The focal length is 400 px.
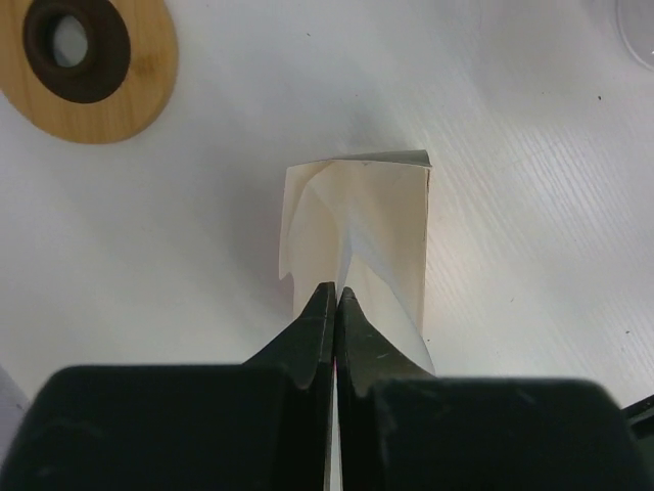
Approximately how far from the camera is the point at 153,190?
0.918 feet

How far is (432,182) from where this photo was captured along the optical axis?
0.888 feet

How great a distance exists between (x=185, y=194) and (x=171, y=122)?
4.9cm

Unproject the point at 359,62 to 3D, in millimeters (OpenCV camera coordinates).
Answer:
(17, -117, 255)

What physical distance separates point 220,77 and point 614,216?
28.2cm

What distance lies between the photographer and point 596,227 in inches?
10.76

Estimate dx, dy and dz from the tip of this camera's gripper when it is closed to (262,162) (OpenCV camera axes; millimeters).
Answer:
(-49, -76, 123)

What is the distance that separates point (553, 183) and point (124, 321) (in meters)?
0.328

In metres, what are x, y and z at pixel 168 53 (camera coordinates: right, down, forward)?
(-0.104, -0.122, 0.250)

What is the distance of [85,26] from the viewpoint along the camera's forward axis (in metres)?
0.239

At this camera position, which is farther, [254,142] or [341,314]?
[254,142]

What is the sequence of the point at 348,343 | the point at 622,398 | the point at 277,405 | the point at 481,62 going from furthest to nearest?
the point at 622,398 > the point at 481,62 > the point at 348,343 > the point at 277,405

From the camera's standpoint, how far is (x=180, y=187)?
279 millimetres

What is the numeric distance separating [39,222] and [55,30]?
0.132 metres

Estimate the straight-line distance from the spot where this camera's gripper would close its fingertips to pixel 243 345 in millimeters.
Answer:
180

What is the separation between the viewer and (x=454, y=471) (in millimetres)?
29

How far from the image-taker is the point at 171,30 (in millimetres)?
249

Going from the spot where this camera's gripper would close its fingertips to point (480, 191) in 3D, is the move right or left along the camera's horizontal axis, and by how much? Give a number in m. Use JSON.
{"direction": "right", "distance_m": 0.100}

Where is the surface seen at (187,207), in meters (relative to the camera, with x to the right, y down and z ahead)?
(-0.102, -0.028, 0.282)

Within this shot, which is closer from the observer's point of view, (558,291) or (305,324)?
(305,324)

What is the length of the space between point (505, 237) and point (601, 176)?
7.4cm

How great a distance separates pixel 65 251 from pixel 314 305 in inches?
10.21

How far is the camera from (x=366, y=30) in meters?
0.250

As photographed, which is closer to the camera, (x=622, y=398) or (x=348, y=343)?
(x=348, y=343)

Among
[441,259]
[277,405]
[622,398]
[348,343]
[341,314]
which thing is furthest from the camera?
[622,398]

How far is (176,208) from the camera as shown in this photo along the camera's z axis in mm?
282

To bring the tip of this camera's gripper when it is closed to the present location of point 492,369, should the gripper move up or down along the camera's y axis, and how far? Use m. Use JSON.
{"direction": "down", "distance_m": 0.075}
